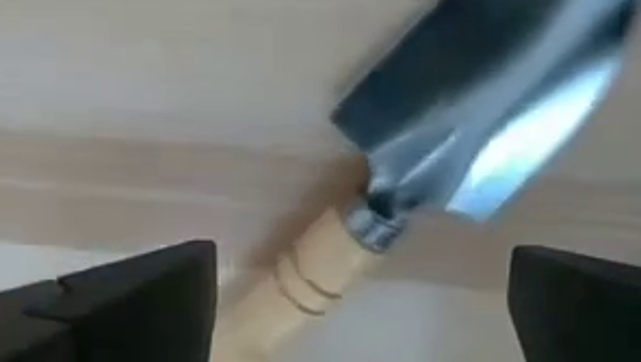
In this picture, how far from the camera is the spot at (403, 196) (centimetres)? Use a full sentence.
Answer:
The camera is separated from the spot at (403, 196) by 15.9 cm.
Judge whether the spot at (527, 48) lies more than 7 cm away from the camera.
Answer:
yes
Which is more close to camera, the trowel located at (486, 85) or the spot at (423, 263)? Use a full sentence.
Answer:
Between the trowel located at (486, 85) and the spot at (423, 263), the lens is nearest to the trowel located at (486, 85).
